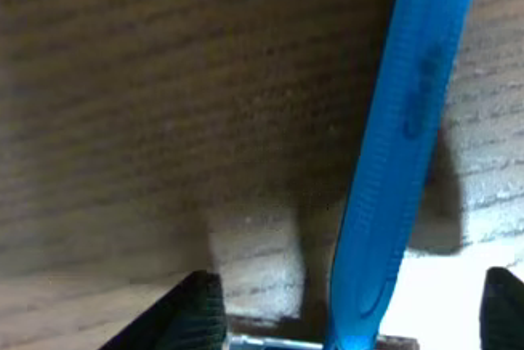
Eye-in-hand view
### Sideways move to line up with the blue razor seen at 407,111, please.
Right 0.01 meters

